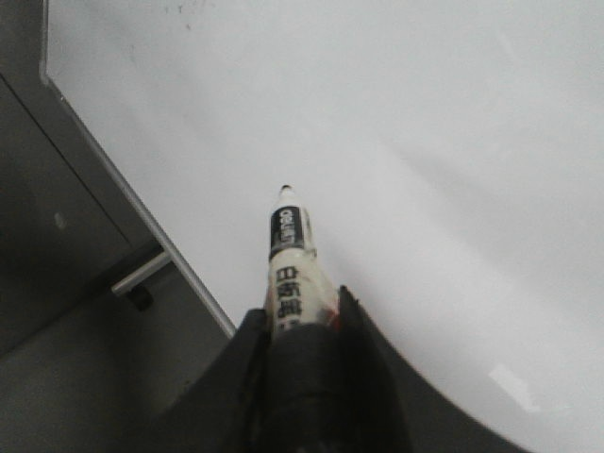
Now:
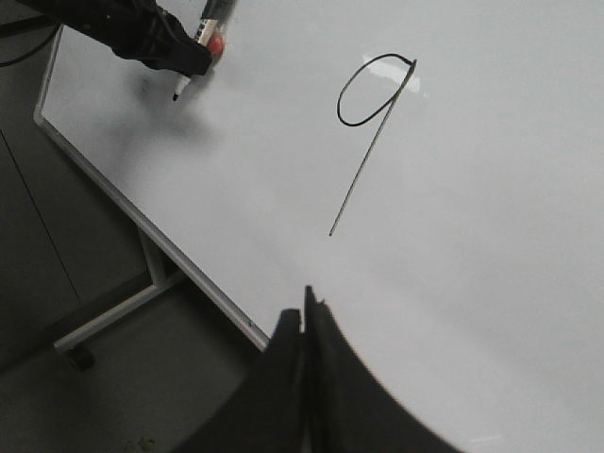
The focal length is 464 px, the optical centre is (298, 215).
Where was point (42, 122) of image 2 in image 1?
[48, 82]
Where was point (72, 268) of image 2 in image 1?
[117, 218]
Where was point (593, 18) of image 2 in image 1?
out of view
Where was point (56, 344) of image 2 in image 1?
[113, 288]
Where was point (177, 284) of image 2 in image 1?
hidden
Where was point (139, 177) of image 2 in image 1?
[140, 167]
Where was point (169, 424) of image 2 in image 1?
hidden
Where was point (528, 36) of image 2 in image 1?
out of view
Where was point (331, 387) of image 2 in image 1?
on the gripper
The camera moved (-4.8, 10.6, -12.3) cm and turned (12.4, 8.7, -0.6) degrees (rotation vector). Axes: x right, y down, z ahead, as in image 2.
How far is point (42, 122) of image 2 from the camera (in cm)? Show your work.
In image 1: (48, 82)
Lens distortion: small
With the camera's turn undone = (48, 82) rotated by (-12.4, -8.7, 0.6) degrees = (-38, 175)
Shift in x = -38 - 42 = -80 px
Pixels from centre = -38 - 298 = -336 px
Depth = (focal length × move right - pixels from centre × move ahead) / shift = (464 × (-4.8) - (-336) × (-12.3)) / (-80) = (-2227.2 - 4132.8) / (-80) = -6360 / (-80) = 79.5 cm
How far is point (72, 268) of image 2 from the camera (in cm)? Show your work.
In image 1: (117, 218)
Lens distortion: small
With the camera's turn undone = (117, 218) rotated by (-12.4, -8.7, 0.6) degrees = (23, 322)
Shift in y = 322 - 268 = 54 px
Pixels from centre = 322 - 215 = 107 px
Depth = (focal length × move down - pixels from centre × move ahead) / shift = (464 × 10.6 - 107 × (-12.3)) / 54 = (4918.4 - (-1316.1)) / 54 = 6234.5 / 54 = 115.5 cm
